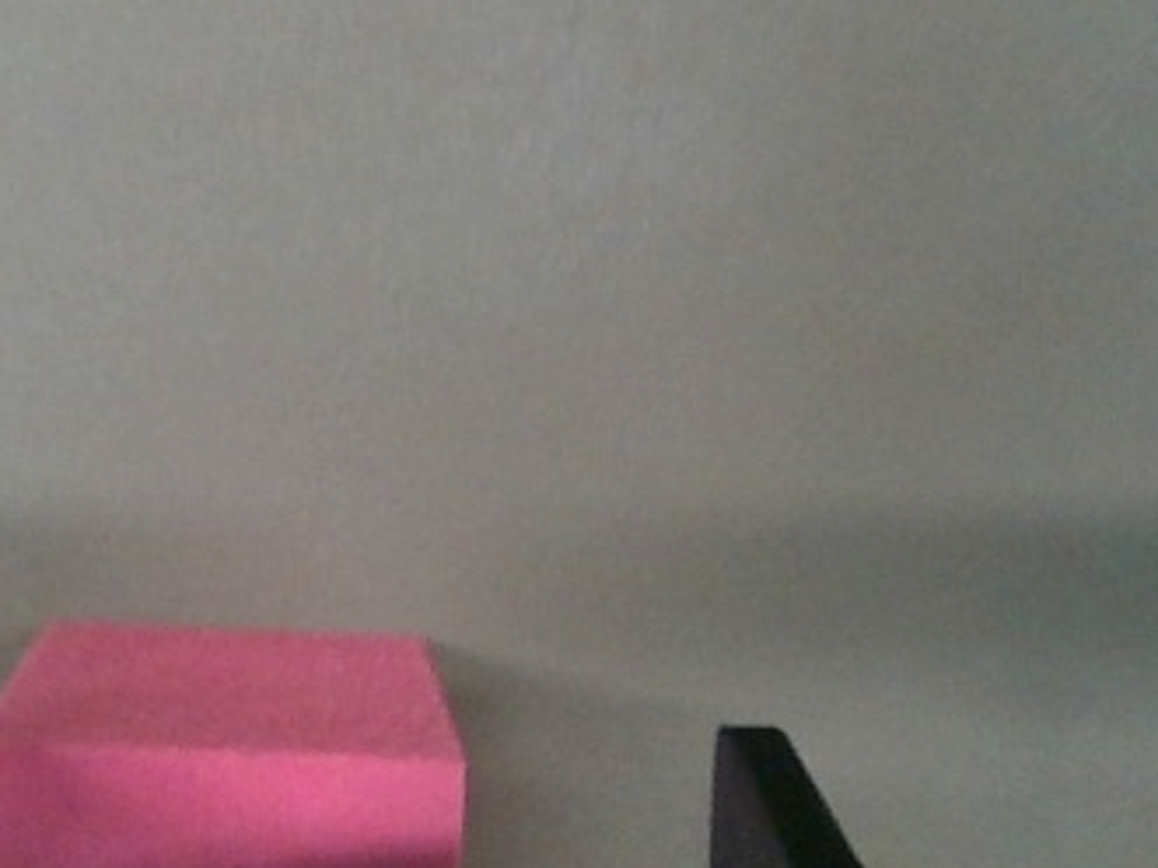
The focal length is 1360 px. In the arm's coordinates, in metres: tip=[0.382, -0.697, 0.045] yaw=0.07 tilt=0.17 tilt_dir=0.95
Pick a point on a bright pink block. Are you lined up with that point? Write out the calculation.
Bright pink block: at (208, 810)
Where the gripper would land: (317, 793)
Offset right in the image ~ -0.013 m
Offset up in the image ~ 0.001 m
Image right, in the arm's axes = (cos(yaw), sin(yaw)) = (cos(0.07), sin(0.07)) = (0.998, 0.070)
Image up, in the arm's axes = (-sin(yaw), cos(yaw)) = (-0.070, 0.998)
Move = offset right * image right + offset up * image up = -0.013 * (0.998, 0.070) + 0.001 * (-0.070, 0.998) = (-0.013, 0.000) m
Target = tip + move = (0.382, -0.697) + (-0.013, 0.000) = (0.369, -0.697) m
Length of the move = sqrt((-0.013)**2 + 0.000**2) = 0.013 m
Lined up (within 0.02 m)? 0.013 < 0.02, so yes
